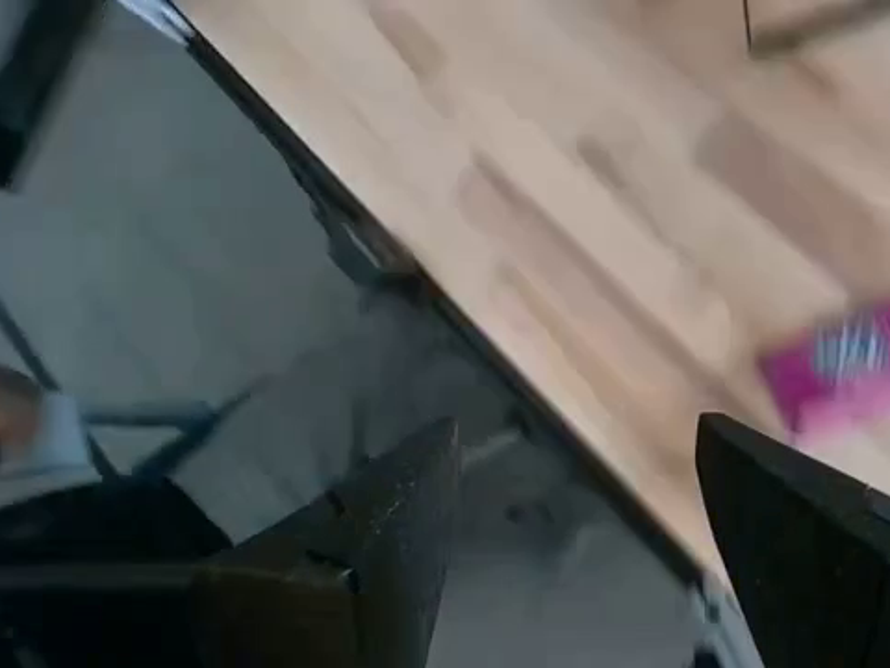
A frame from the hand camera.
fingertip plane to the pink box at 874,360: 13 centimetres.
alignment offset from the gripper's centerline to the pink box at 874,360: Right 13 centimetres, then down 4 centimetres.
